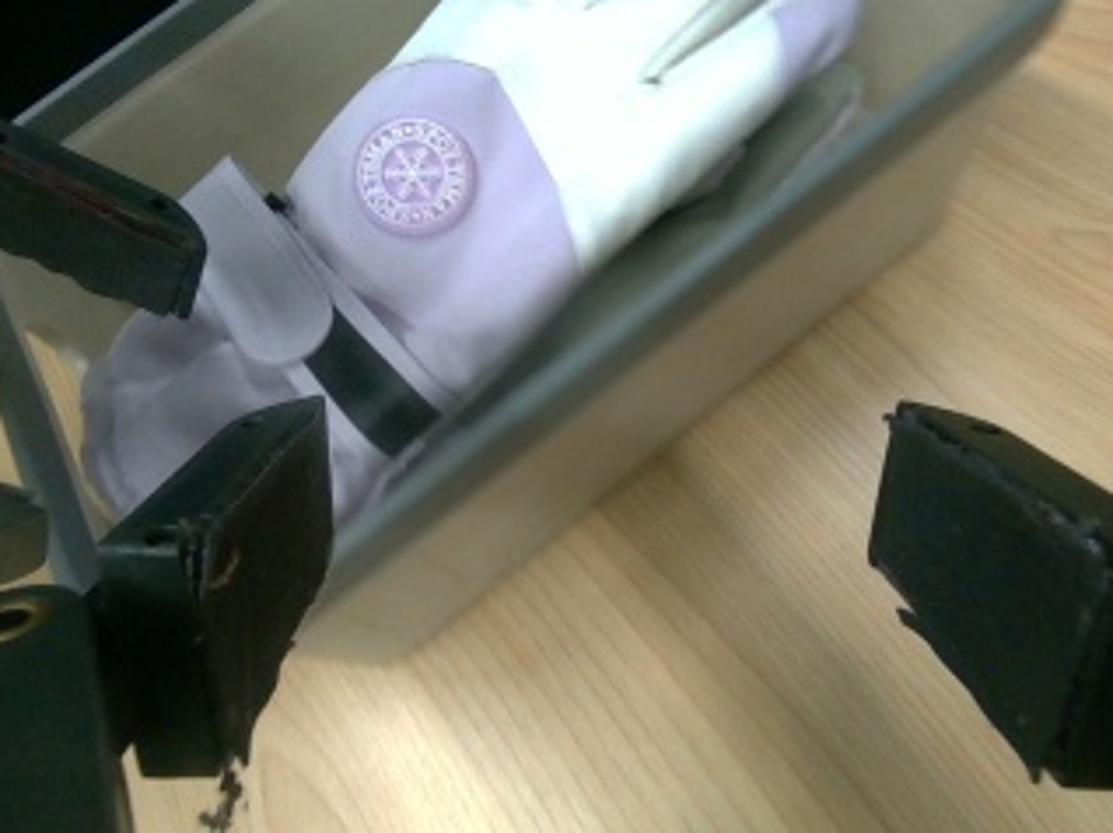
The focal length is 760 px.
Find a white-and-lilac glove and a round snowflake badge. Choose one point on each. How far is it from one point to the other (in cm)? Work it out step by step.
White-and-lilac glove: pixel (498, 159), depth ≈ 19.0 cm
Round snowflake badge: pixel (411, 173), depth ≈ 18.9 cm
Gap in the image plane ≈ 2.2 cm
Depth gap = 19.0 - 18.9 = 0.1 cm
Straight-line distance = √(gap in the image plane² + depth gap²) = √(2.2² + 0.1²) = 2.2 cm
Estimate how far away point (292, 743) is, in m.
0.22
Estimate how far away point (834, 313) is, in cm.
23.1
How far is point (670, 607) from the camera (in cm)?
20.7
